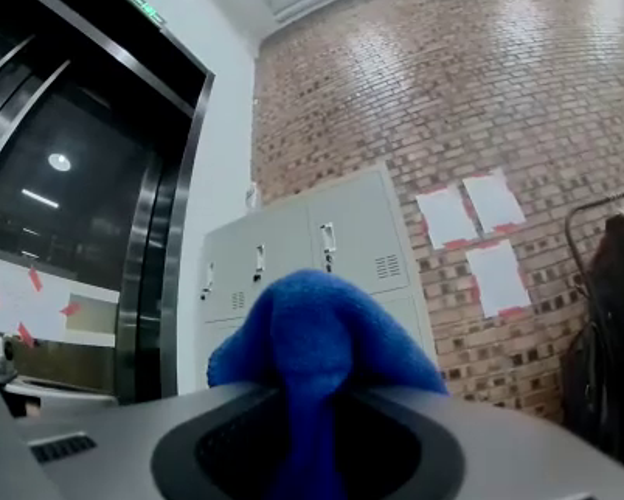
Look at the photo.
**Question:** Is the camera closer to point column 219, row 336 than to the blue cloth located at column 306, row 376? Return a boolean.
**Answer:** false

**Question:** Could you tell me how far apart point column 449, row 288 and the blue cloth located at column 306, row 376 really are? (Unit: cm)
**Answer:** approximately 102.8 cm

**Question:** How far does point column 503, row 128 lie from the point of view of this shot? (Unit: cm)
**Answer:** approximately 98.2 cm

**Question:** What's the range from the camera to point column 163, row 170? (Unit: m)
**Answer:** approximately 1.225 m

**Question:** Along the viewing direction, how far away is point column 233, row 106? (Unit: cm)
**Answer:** approximately 185.4 cm

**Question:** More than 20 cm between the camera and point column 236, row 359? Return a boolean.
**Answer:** false

